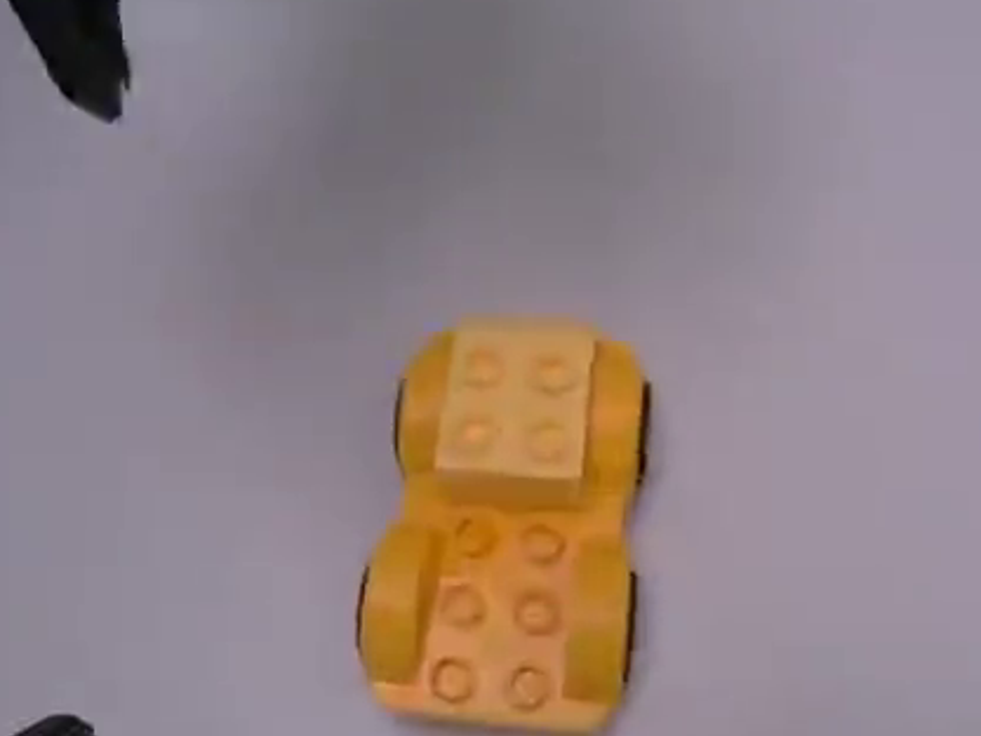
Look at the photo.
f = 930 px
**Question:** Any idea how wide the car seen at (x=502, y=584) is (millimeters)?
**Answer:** Around 53 millimeters.

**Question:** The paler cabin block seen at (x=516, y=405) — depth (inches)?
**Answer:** Around 8.0 inches.

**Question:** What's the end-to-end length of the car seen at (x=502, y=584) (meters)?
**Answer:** Around 0.090 meters.

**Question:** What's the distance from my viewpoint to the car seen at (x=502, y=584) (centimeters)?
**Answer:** Around 20.1 centimeters.

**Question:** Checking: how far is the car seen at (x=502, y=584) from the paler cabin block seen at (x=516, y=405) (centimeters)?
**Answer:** Around 3.9 centimeters.

